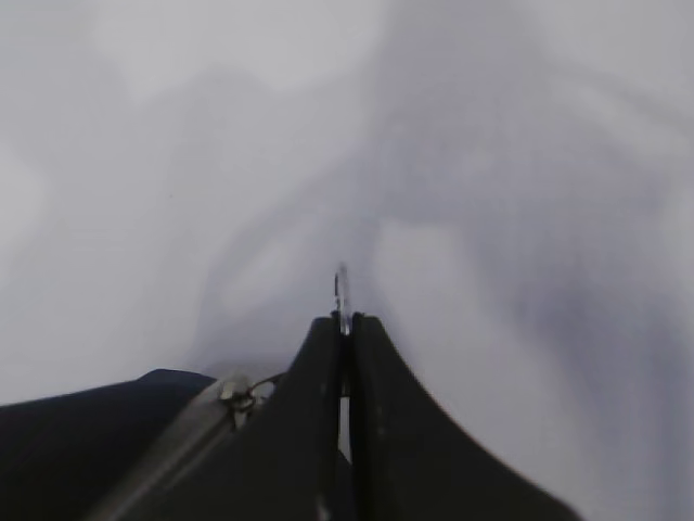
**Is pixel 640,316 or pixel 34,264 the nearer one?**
pixel 640,316

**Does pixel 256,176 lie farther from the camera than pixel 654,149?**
yes

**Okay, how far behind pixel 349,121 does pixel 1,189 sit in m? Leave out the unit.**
0.045

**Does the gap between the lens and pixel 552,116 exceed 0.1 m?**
yes

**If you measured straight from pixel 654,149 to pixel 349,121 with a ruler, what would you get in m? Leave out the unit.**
0.134

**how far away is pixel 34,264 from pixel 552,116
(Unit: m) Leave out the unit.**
0.272

